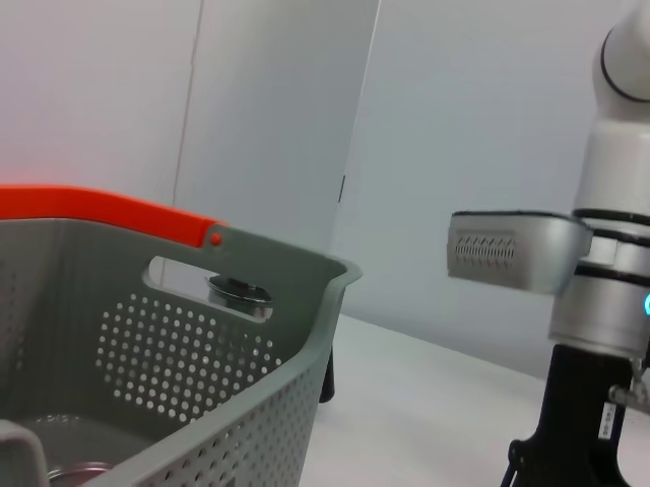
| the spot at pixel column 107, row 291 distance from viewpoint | 48.1 cm |
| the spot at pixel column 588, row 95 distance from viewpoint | 81.7 cm |
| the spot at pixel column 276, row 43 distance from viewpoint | 68.2 cm |
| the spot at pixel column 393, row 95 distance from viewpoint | 89.4 cm |
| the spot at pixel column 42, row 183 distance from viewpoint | 45.7 cm |
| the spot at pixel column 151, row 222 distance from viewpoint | 46.9 cm |
